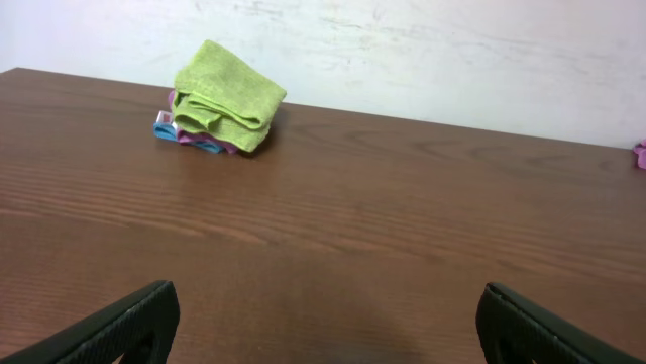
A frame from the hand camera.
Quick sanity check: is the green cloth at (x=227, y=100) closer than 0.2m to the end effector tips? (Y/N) N.
